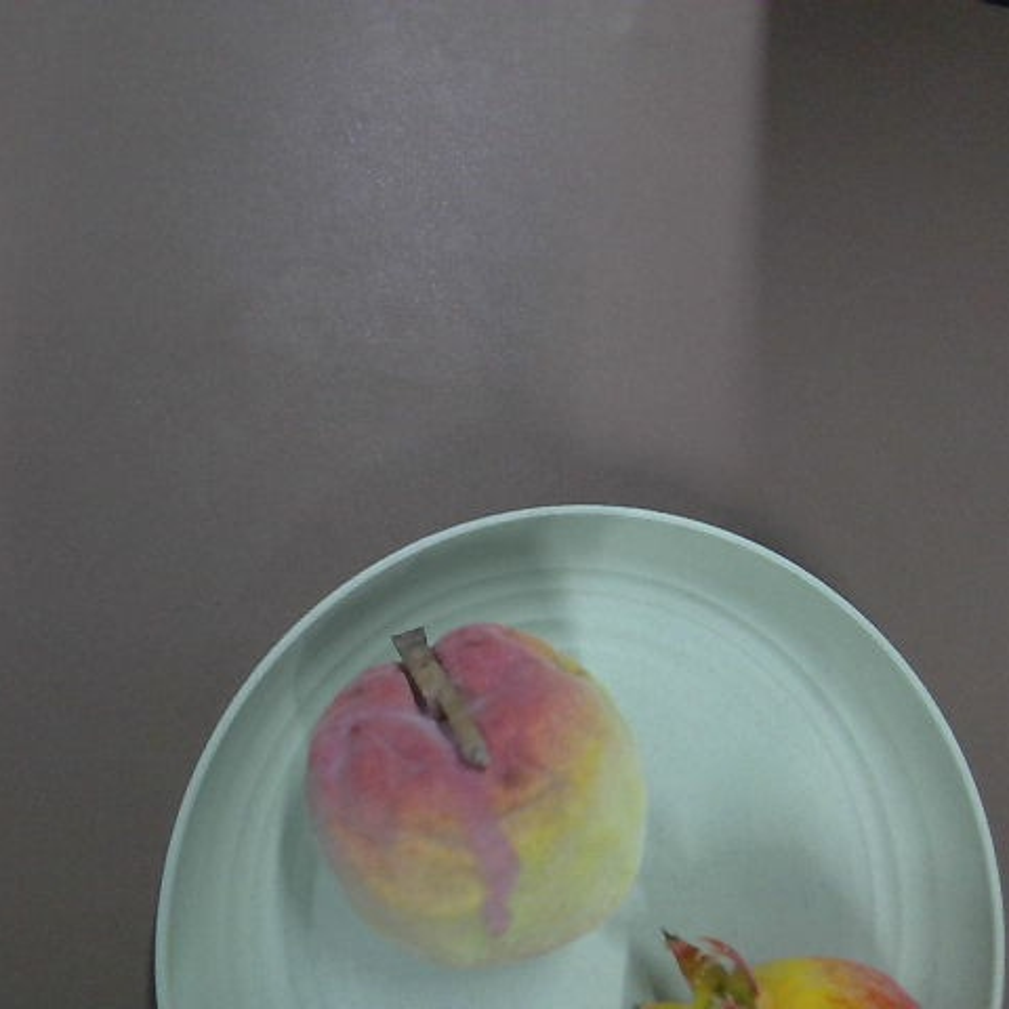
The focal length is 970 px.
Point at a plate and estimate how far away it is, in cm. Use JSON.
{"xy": [816, 825], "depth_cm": 29.8}
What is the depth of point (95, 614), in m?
0.30
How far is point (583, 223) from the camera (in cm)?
32.7
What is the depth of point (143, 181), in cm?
31.6
